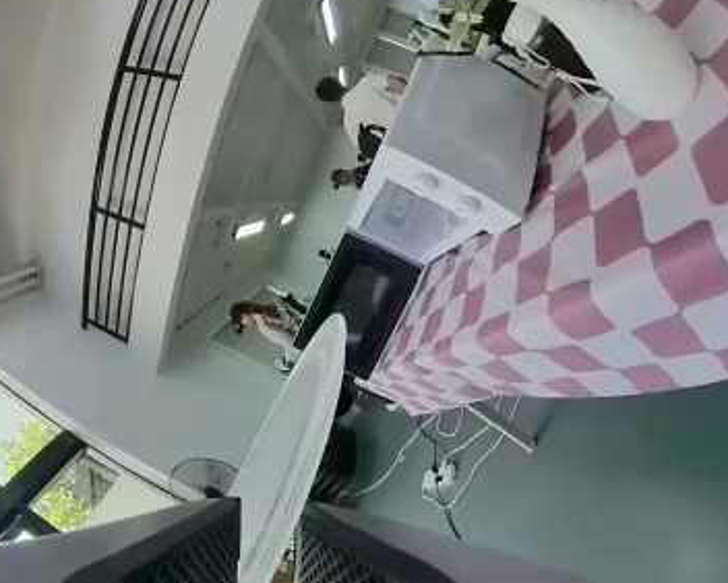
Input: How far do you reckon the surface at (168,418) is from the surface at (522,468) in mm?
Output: 3009
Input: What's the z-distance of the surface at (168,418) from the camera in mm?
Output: 2510
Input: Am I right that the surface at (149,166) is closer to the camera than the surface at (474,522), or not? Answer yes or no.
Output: No.
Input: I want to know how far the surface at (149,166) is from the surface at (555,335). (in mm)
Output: 3126
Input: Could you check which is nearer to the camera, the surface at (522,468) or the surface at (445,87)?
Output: surface at (445,87)
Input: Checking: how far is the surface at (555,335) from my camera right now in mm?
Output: 411
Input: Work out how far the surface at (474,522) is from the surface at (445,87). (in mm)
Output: 1501
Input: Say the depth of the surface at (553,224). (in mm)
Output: 471
